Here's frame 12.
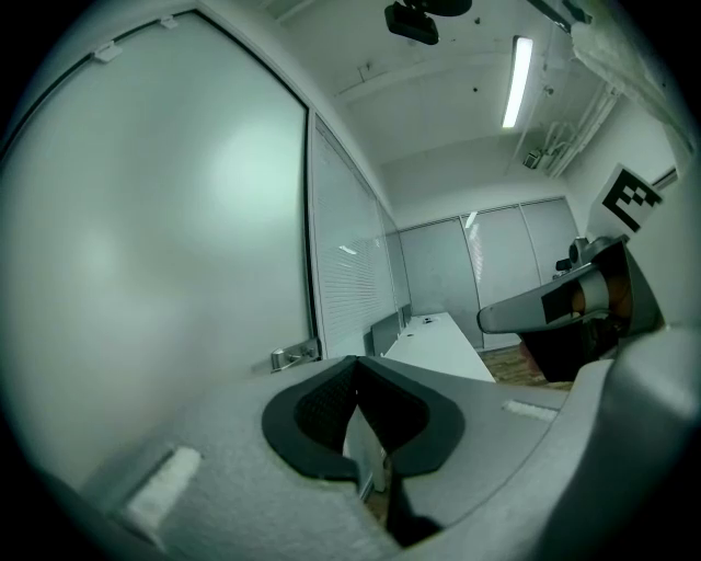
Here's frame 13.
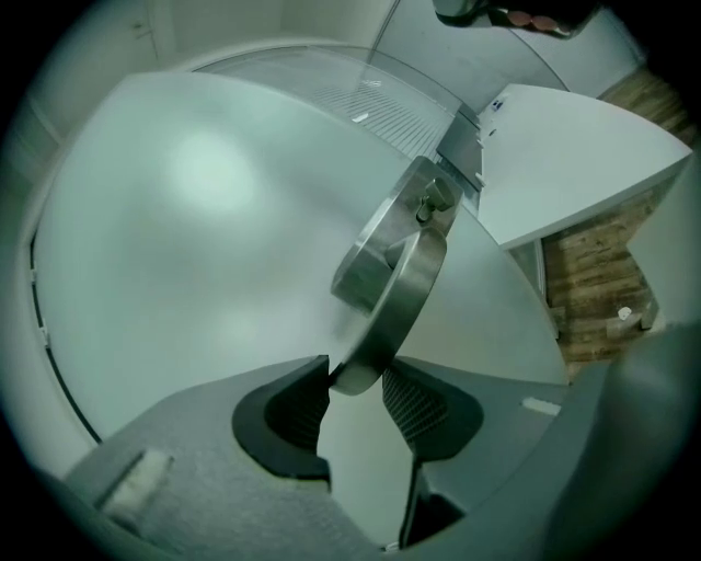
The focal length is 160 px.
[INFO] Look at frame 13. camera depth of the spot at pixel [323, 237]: 0.31 m
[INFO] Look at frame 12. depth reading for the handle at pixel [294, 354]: 0.44 m
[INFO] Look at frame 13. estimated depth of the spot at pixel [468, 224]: 0.46 m
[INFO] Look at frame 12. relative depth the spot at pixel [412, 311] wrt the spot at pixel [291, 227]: 1.97 m
